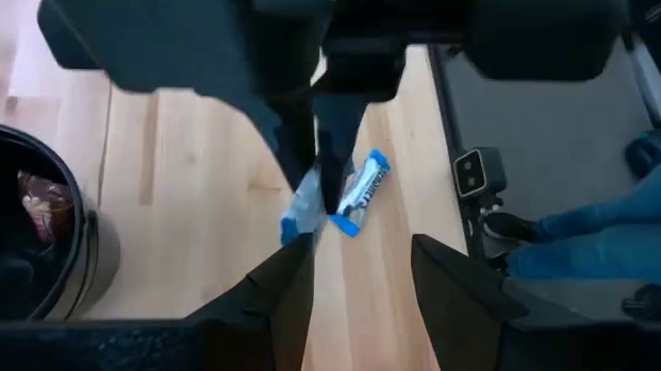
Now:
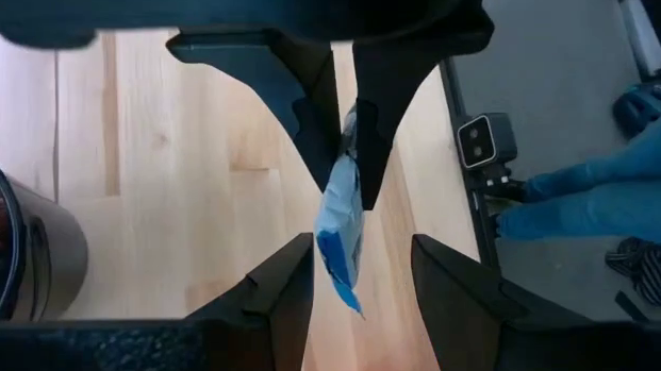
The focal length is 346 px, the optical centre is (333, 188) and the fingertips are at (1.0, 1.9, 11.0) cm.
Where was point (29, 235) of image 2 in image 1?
[86, 227]
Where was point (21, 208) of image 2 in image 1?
[83, 203]
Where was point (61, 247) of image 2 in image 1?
[105, 242]
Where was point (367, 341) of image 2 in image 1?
[364, 351]
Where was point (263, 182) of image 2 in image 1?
[274, 199]
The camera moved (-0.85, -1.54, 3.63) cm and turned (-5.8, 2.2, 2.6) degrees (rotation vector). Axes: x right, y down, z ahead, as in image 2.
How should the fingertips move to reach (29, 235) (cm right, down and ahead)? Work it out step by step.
Same point in image 1: (86, 227)
Lens distortion: small
With the camera's turn undone = (86, 227) rotated by (5.8, -2.2, -2.6) degrees = (69, 204)
Shift in x = 69 - 29 = 40 px
Pixels from centre = 69 - 333 = -264 px
Depth = (focal length * move right - pixels from centre * move ahead) / shift = (346 * (-0.85) - (-264) * 3.63) / 40 = (-294.1 - (-958.32)) / 40 = 664.22 / 40 = 16.6 cm
Right of the camera ~ -14.8 cm
Down from the camera ~ 2.3 cm
From the fingertips = (right, down, depth) - fingertips = (-14.8, 2.3, 16.6) - (1.0, 1.9, 11.0) = (-15.8, 0.4, 5.6) cm
Between the fingers? no
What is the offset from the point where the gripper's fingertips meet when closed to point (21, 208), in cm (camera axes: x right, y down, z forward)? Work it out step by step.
Same point in image 1: (83, 203)
Lens distortion: small
With the camera's turn undone = (83, 203) rotated by (5.8, -2.2, -2.6) degrees = (63, 180)
Shift in x = 63 - 21 = 42 px
Pixels from centre = 63 - 333 = -270 px
Depth = (focal length * move right - pixels from centre * move ahead) / shift = (346 * (-0.85) - (-270) * 3.63) / 42 = (-294.1 - (-980.1)) / 42 = 686 / 42 = 16.3 cm
Right of the camera ~ -14.9 cm
Down from the camera ~ 1.0 cm
From the fingertips = (right, down, depth) - fingertips = (-14.9, 1.0, 16.3) - (1.0, 1.9, 11.0) = (-15.9, -0.9, 5.3) cm
Between the fingers? no
